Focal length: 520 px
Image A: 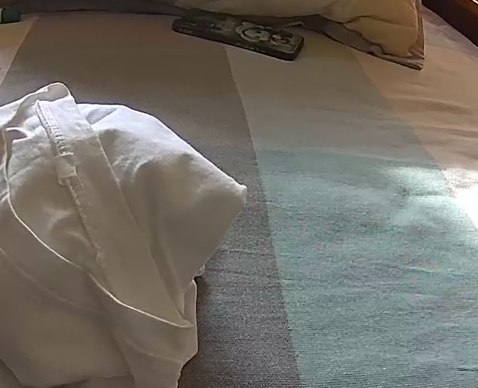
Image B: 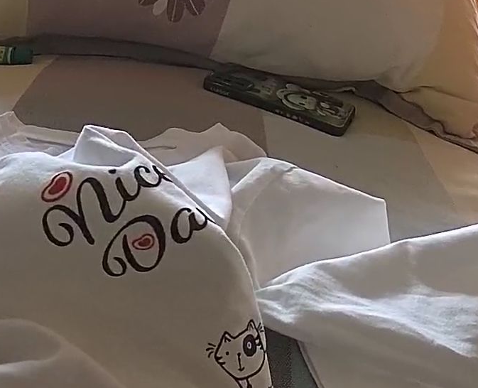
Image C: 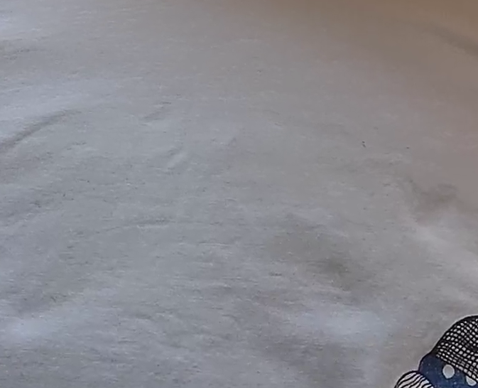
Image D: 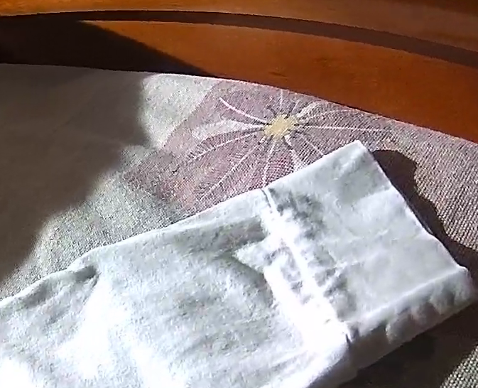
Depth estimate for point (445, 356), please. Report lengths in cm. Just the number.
15.4

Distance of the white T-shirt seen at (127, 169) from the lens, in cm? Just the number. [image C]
19.2

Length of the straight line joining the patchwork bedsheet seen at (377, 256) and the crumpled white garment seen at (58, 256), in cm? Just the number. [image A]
21.9

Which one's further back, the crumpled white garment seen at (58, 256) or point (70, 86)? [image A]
point (70, 86)

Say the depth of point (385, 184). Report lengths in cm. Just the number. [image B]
45.8

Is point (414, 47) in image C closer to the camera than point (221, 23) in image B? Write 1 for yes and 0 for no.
1

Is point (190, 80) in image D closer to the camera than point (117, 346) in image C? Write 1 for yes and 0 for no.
0

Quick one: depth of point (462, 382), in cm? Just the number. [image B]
24.5

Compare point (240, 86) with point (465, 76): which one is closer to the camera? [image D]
point (465, 76)

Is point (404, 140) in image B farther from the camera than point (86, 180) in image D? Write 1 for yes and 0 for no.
1

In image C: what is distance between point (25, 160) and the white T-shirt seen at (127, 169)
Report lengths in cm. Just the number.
4.1

